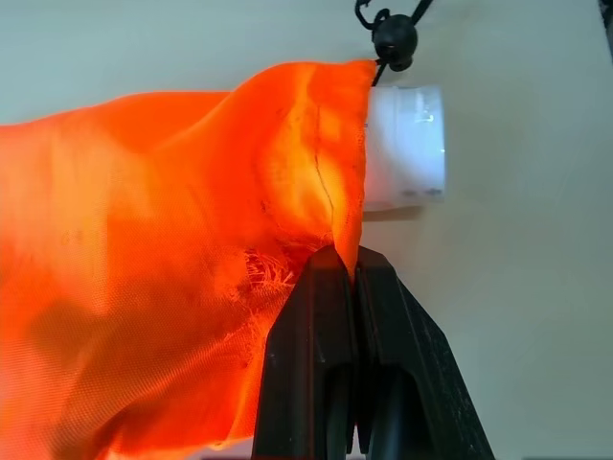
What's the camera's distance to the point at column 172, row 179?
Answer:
Roughly 10 centimetres
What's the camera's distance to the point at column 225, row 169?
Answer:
Roughly 10 centimetres
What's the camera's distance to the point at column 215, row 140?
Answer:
Roughly 10 centimetres
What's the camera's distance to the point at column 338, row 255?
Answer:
Roughly 8 centimetres
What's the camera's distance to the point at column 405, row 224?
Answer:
Roughly 14 centimetres
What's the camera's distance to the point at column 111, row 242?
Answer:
Roughly 10 centimetres
